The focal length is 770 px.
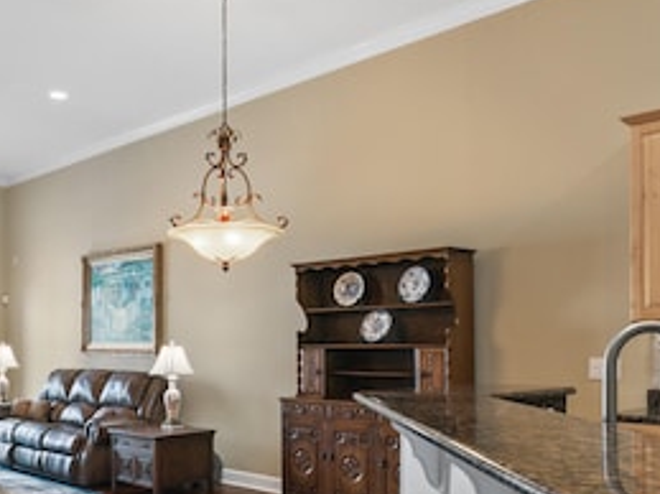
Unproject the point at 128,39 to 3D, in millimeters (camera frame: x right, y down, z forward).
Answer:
(-1486, -1491, 5549)

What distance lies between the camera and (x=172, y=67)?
6156mm

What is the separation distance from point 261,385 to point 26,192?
191 inches

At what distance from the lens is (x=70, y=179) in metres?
8.66

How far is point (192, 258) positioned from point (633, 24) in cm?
397

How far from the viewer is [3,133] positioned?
7747 mm

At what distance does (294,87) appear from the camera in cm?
642

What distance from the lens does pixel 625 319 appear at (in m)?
4.49

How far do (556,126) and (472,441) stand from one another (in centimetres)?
381

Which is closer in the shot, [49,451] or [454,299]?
[454,299]

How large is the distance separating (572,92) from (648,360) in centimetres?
160

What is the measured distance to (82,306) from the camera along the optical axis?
8.16m

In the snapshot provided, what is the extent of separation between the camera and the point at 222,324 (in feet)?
22.1

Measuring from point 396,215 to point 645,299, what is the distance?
6.34 feet

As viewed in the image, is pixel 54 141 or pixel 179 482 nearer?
pixel 179 482

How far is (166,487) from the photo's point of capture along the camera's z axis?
578cm

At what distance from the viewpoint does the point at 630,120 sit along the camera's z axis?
429 cm

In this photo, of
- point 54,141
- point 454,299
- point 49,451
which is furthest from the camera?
point 54,141

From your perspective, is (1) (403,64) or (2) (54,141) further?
(2) (54,141)

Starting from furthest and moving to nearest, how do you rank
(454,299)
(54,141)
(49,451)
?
1. (54,141)
2. (49,451)
3. (454,299)

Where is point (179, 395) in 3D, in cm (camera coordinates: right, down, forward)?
(-132, 130, 642)

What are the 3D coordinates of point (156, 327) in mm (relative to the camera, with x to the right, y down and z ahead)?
(-1718, 793, 7291)

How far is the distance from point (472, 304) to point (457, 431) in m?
3.64
